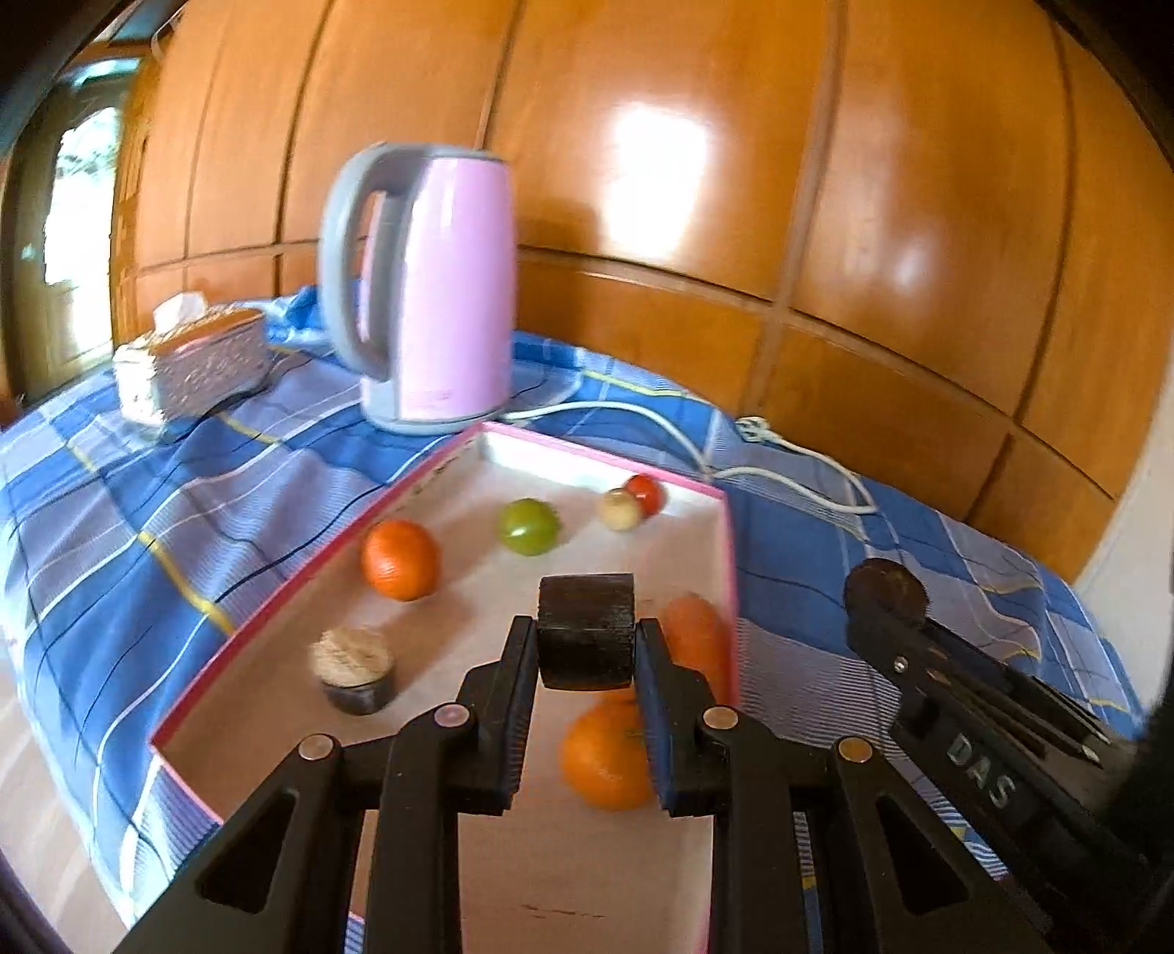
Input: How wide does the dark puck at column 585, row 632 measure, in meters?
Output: ~0.025 m
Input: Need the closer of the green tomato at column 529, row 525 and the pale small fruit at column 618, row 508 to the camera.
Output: The green tomato
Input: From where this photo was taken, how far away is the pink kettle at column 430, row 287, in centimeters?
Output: ~29.2 cm
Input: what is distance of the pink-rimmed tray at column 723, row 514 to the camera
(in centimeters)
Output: ~28.0 cm
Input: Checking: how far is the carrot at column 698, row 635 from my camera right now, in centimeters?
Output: ~18.5 cm
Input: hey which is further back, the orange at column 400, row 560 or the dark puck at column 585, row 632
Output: The orange
